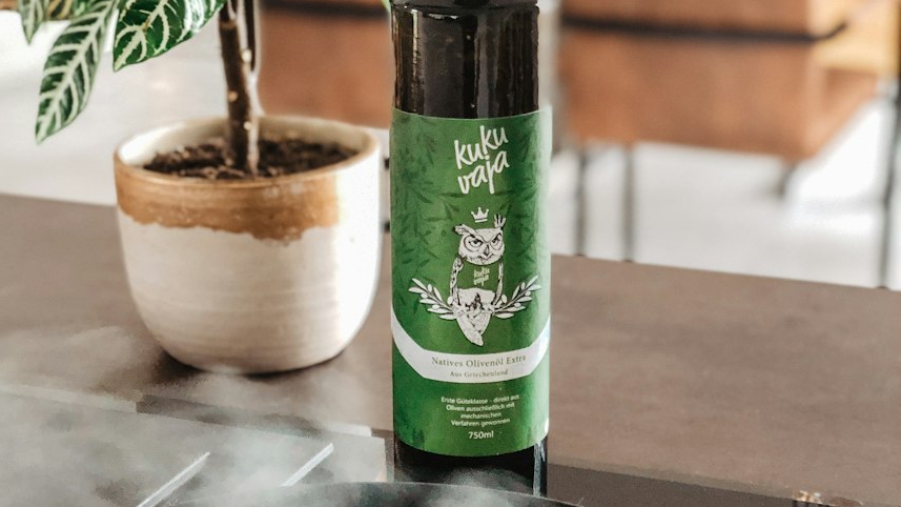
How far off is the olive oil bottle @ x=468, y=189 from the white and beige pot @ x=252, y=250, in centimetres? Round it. Close to 26cm.
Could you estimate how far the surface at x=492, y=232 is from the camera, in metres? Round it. I'd say 0.94m.
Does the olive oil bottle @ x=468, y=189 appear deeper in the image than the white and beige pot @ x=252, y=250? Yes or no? no
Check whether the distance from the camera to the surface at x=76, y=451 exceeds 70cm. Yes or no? yes
